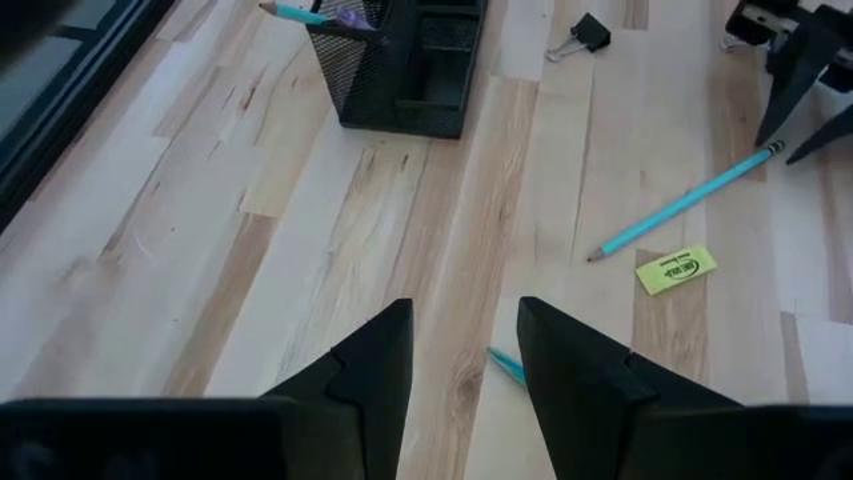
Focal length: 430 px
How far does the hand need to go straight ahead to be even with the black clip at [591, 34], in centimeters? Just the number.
33.5
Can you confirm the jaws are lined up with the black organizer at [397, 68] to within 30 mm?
No
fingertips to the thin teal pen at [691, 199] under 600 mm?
Yes
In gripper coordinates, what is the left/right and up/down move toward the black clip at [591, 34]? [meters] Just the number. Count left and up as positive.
(-0.135, 0.102)
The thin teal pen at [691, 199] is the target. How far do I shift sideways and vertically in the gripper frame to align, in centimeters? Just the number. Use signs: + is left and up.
(-18.1, -2.1)
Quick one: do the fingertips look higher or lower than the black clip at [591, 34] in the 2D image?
Lower
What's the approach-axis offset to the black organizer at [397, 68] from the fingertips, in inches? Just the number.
10.1
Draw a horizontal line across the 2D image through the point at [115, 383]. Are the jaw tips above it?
Yes
